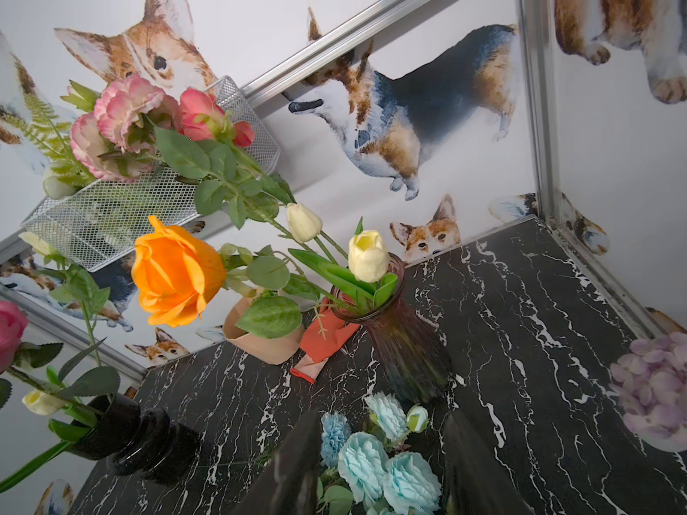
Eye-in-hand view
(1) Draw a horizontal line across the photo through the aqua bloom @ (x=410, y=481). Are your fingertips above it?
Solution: Yes.
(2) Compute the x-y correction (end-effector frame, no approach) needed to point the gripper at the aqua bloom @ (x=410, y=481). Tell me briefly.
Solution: About 1.2 in right and 10.6 in down.
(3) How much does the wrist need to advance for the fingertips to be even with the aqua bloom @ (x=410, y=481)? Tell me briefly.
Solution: About 5.0 in, forward only.
